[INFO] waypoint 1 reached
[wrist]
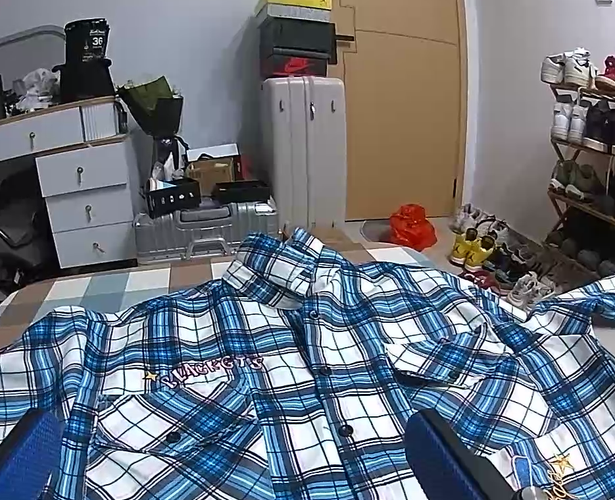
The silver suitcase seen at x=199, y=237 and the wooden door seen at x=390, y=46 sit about 4.9 feet from each other.
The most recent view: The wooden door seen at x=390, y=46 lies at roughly 6.4 feet from the camera.
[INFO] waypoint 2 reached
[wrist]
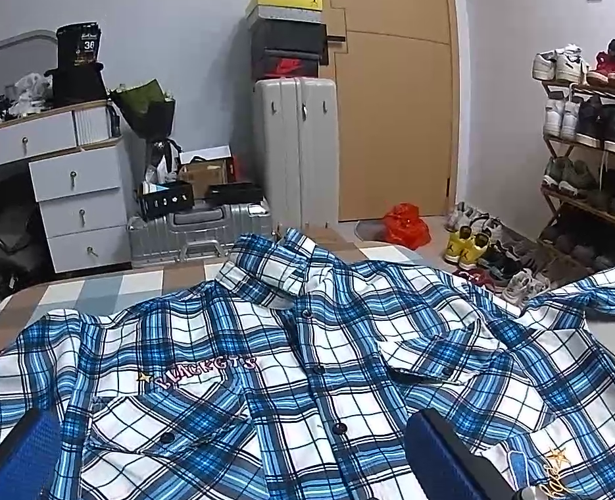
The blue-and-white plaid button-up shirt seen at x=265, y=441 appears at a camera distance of 1.0 feet.
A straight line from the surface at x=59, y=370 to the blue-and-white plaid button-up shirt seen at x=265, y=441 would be 0.7 feet long.
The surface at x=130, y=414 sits 1.0 feet from the camera.
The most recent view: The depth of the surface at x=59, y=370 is 1.1 feet.
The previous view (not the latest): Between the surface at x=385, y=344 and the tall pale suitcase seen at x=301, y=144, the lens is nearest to the surface at x=385, y=344.
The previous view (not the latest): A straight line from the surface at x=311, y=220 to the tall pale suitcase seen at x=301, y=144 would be 1.0 feet long.
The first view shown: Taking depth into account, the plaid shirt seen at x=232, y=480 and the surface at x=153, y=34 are 6.2 feet apart.
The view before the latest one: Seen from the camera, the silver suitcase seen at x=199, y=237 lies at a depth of 4.2 feet.
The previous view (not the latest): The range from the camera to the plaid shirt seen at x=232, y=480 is 0.9 feet.
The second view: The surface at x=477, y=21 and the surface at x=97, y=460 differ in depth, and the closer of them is the surface at x=97, y=460.
